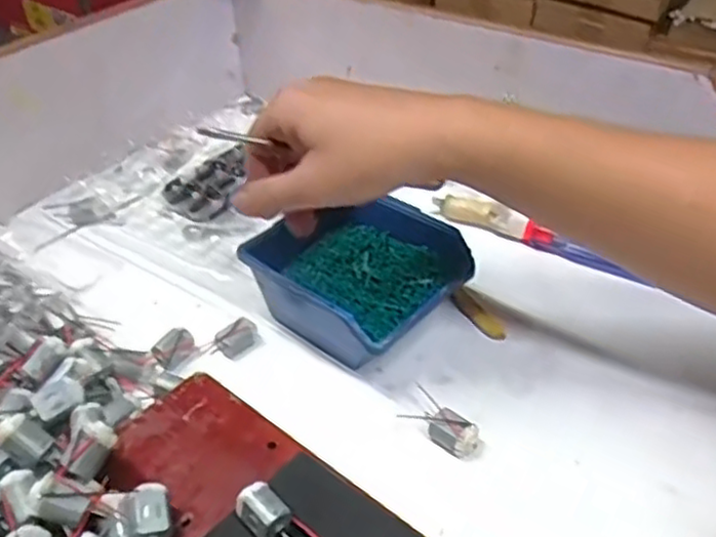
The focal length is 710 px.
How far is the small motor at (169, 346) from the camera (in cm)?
47.0
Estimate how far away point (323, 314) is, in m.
0.454
